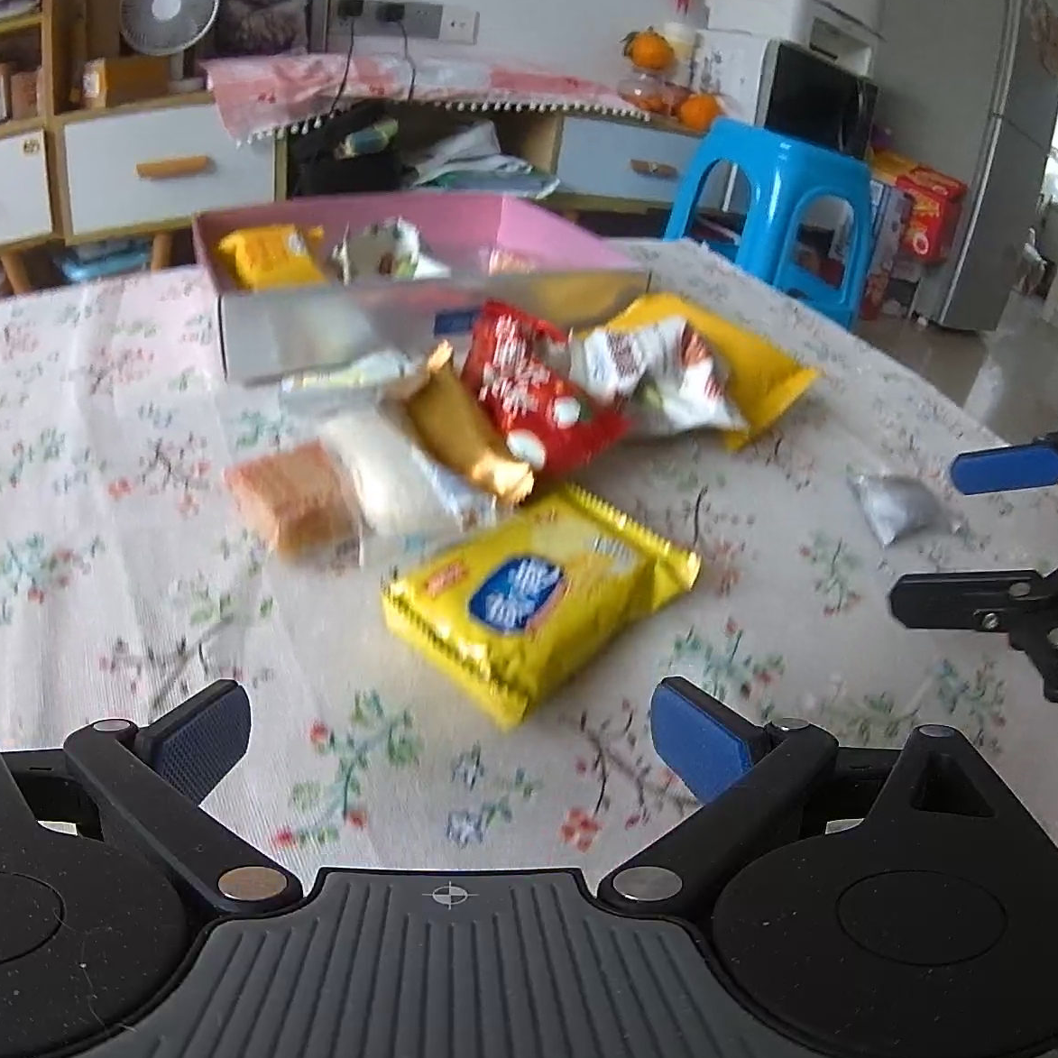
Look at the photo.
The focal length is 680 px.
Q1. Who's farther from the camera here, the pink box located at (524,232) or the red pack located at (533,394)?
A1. The pink box.

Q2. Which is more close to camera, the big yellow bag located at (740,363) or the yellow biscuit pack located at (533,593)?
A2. The yellow biscuit pack.

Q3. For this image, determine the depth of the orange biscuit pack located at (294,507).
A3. 221 mm.

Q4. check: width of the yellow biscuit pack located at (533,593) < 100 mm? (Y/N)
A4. Y.

